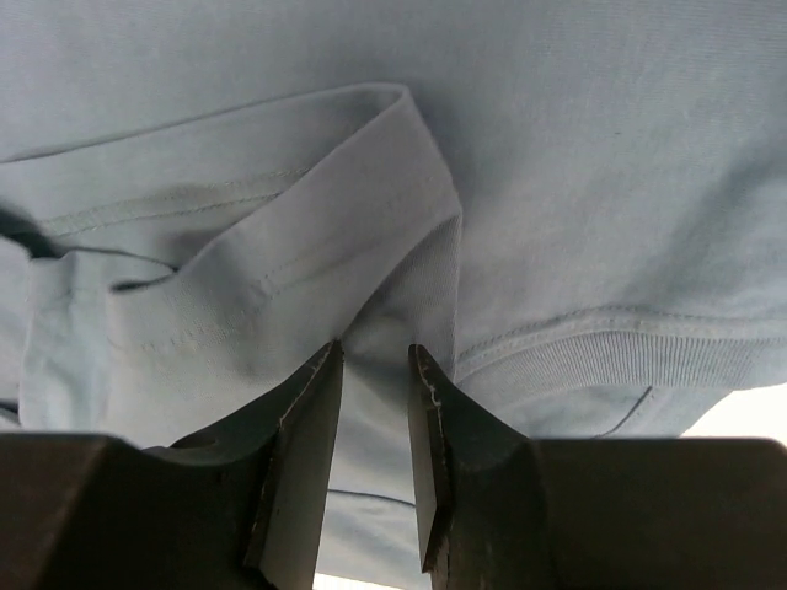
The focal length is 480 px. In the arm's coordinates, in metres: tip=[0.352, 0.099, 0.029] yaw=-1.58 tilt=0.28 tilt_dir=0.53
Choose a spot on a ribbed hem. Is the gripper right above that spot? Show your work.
Ribbed hem: pixel (615, 350)
Spot straight below the gripper: (378, 338)
Gap right in the image ≈ 0.077 m
Gap up in the image ≈ -0.003 m
Image right, in the arm's axes = (cos(yaw), sin(yaw)) = (cos(-1.58), sin(-1.58)) = (-0.009, -1.000)
Image up, in the arm's axes = (-sin(yaw), cos(yaw)) = (1.000, -0.009)
Move = gap right · image right + gap up · image up = 0.077 · (-0.009, -1.000) + (-0.003) · (1.000, -0.009) = (-0.004, -0.077) m
Goal = tip + move = (0.352, 0.099) + (-0.004, -0.077) = (0.348, 0.022) m
Length of the move = √((-0.004)² + (-0.077)²) = 0.077 m
Lined up (within 0.02 m)? 0.077 ≥ 0.02, so no
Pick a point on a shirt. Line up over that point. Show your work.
Shirt: pixel (592, 148)
Spot straight below the gripper: (378, 338)
Gap right in the image ≈ 0.052 m
Gap up in the image ≈ 0.063 m
Image right, in the arm's axes = (cos(yaw), sin(yaw)) = (cos(-1.58), sin(-1.58)) = (-0.009, -1.000)
Image up, in the arm's axes = (-sin(yaw), cos(yaw)) = (1.000, -0.009)
Move = gap right · image right + gap up · image up = 0.052 · (-0.009, -1.000) + 0.063 · (1.000, -0.009) = (0.063, -0.053) m
Goal = tip + move = (0.352, 0.099) + (0.063, -0.053) = (0.415, 0.046) m
Length of the move = √(0.063² + (-0.053)²) = 0.082 m
Lined up already (within 0.02 m)? 0.082 ≥ 0.02, so no
